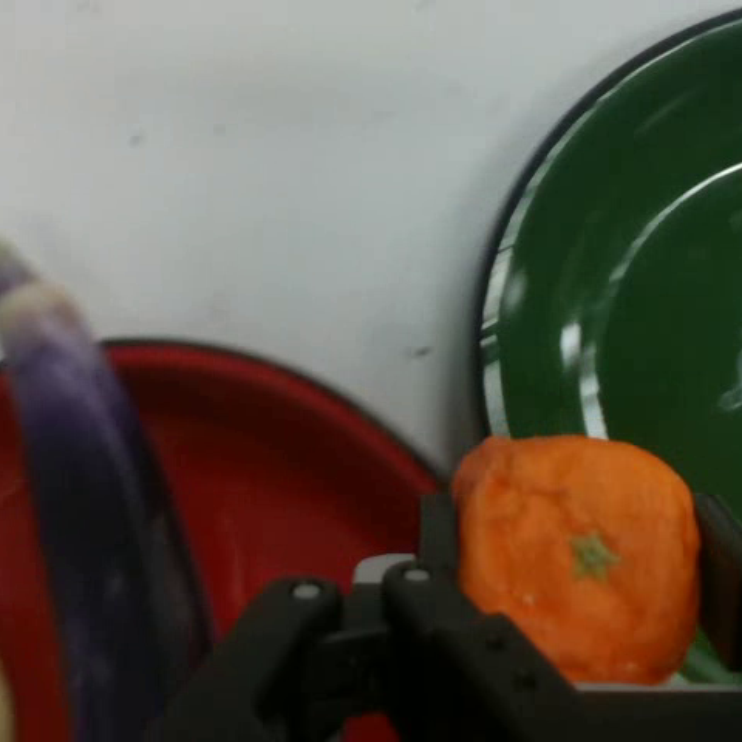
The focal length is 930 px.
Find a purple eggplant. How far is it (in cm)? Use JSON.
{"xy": [135, 626], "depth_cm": 23.7}
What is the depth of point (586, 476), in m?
0.166
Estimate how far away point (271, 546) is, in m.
0.285
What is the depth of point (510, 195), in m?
0.274
